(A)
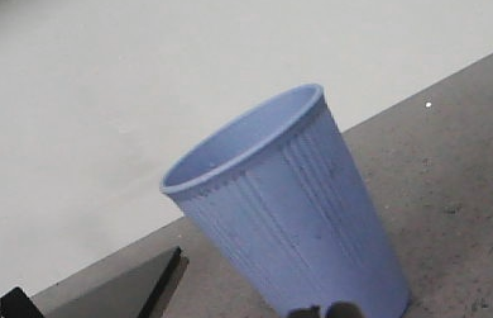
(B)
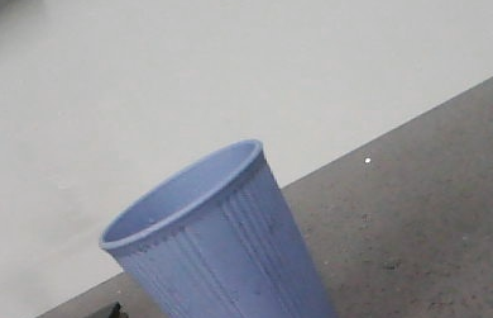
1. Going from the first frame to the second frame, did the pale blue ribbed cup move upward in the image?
no
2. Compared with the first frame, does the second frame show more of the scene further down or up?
up
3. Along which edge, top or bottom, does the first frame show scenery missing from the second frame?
bottom
